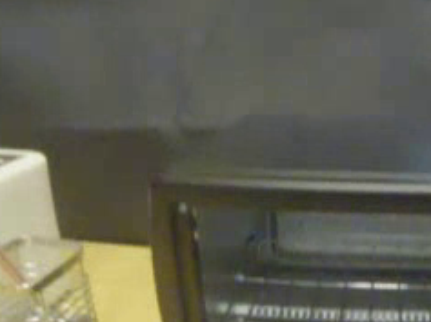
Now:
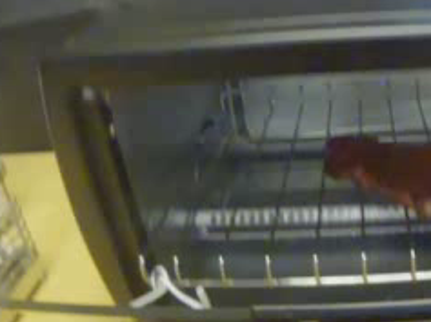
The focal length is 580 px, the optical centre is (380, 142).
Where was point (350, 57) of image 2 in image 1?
[372, 205]
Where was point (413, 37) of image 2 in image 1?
[415, 194]
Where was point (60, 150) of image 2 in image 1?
[156, 247]
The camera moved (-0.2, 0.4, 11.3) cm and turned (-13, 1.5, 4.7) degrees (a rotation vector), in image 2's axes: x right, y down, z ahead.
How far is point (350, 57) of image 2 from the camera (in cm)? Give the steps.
Match in image 1: (372, 205)
Lens distortion: too large to triangulate
Estimated depth ~ 22.6 cm
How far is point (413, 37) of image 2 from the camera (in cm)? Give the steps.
Match in image 1: (415, 194)
Lens distortion: too large to triangulate
Estimated depth ~ 22.4 cm
